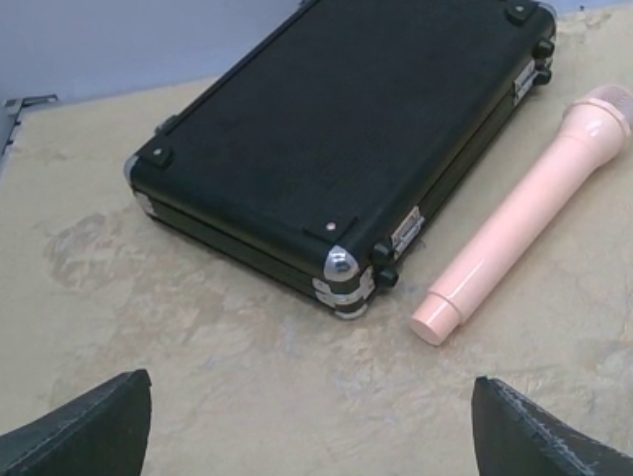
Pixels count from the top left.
Operator: Compute the norm of the vector from the spot at (x=625, y=293) to the spot at (x=606, y=46).
A: 10.3 inches
B: 7.0 inches
Robot: A
Operator: Compute the norm of the vector from the spot at (x=69, y=298) to the spot at (x=170, y=13).
A: 11.9 inches
B: 24.1 inches
Robot: A
Operator: Compute the norm of the vector from the spot at (x=287, y=28) to the spot at (x=341, y=40).
A: 1.2 inches
B: 2.1 inches
Robot: B
Operator: Compared with the spot at (x=69, y=298), is the spot at (x=625, y=293) closer to the camera?
A: No
B: Yes
Robot: B
Operator: Tell me the distance between the camera and the spot at (x=341, y=40).
A: 20.5 inches
B: 38.9 inches
Robot: A
Operator: Tell me the distance between the camera and the spot at (x=26, y=105).
A: 42.1 inches
B: 27.2 inches
Robot: B
